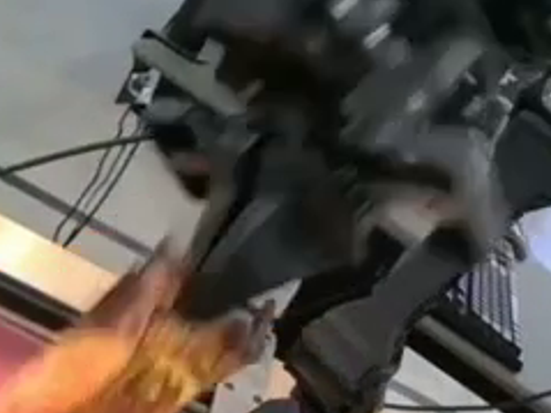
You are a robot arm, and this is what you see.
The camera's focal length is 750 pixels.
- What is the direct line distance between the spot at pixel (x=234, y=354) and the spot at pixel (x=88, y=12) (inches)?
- 159.2 in
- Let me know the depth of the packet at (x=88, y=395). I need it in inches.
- 10.7 in
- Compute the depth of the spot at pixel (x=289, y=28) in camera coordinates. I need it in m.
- 0.290 m
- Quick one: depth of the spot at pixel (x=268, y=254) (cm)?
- 30.3 cm
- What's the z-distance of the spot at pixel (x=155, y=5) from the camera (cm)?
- 486.4 cm
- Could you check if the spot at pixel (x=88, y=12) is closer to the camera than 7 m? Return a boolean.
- True
